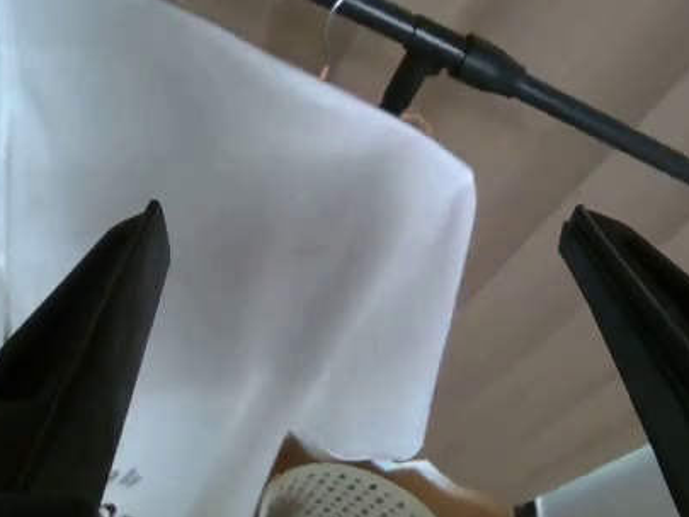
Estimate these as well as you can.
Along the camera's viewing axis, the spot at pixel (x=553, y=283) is 98 cm out.
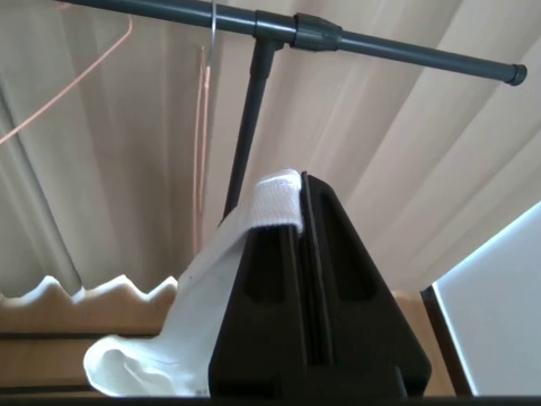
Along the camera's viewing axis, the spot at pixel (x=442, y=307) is 161 cm out.
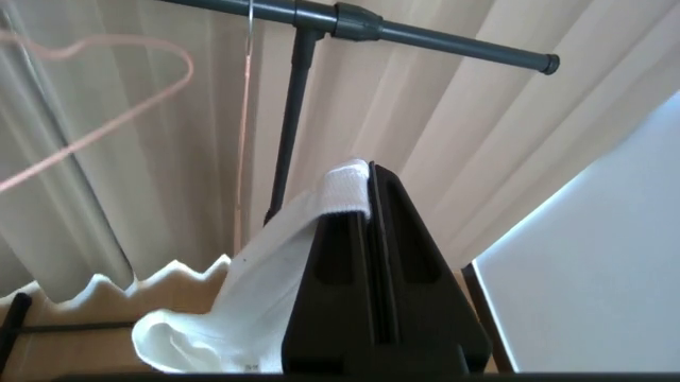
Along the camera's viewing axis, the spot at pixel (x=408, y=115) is 85 cm out.
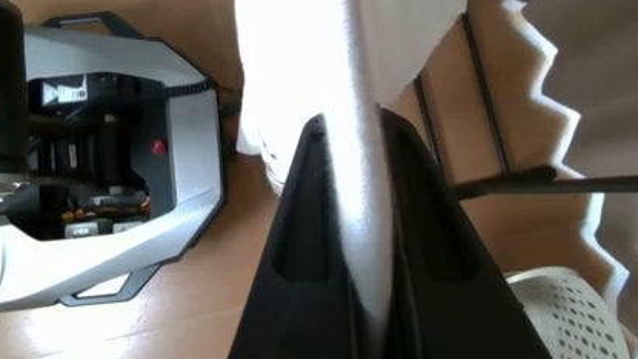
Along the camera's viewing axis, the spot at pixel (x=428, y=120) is 138 cm out.
